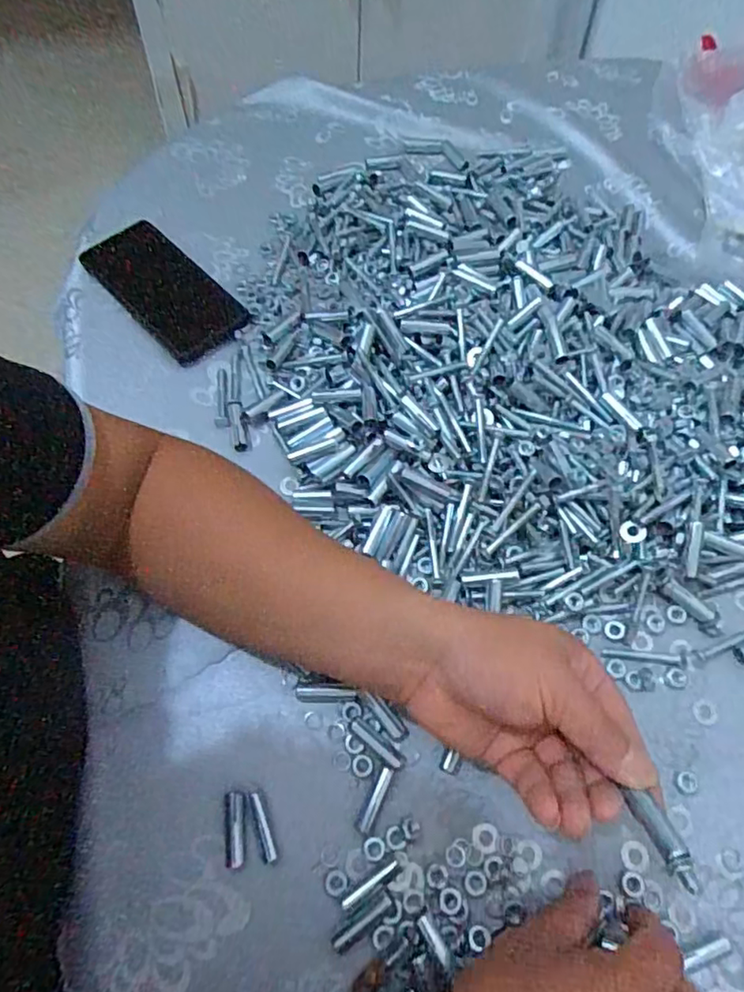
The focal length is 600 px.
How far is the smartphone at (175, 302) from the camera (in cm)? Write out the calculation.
Edge pixels: (111, 236), (222, 346)
Actual size across the line of sight ~ 14.1 cm
Apparent size = sqrt((222 - 111)**2 + (346 - 236)**2) = 156 px
Depth = focal length * actual size / apparent size = 600 * 14.1 / 156 = 54.2 cm
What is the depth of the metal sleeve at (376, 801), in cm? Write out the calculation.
Edge pixels: (389, 768), (361, 835)
Actual size across the line of sight ~ 4.4 cm
Apparent size = sqrt((389 - 361)**2 + (835 - 768)**2) = 73 px
Depth = focal length * actual size / apparent size = 600 * 4.4 / 73 = 36.2 cm
